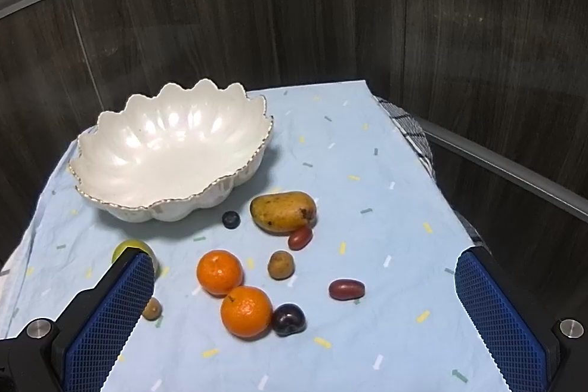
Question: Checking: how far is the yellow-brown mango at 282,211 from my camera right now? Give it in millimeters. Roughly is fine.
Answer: About 379 mm.

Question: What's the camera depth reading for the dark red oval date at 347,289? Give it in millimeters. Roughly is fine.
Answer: About 314 mm.

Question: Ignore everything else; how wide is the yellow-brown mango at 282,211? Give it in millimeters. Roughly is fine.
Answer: About 47 mm.

